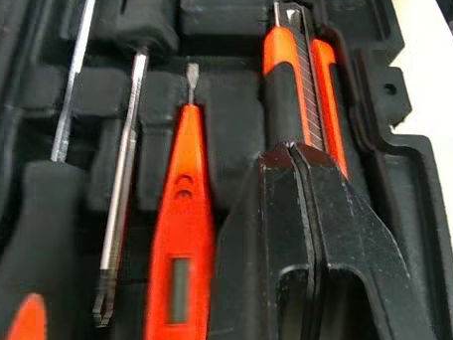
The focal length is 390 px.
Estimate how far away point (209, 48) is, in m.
0.16
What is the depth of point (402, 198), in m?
0.12
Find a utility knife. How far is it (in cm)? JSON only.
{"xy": [297, 85], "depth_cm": 13.6}
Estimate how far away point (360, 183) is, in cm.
12.8
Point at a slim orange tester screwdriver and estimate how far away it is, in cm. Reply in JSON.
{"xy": [179, 244], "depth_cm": 11.1}
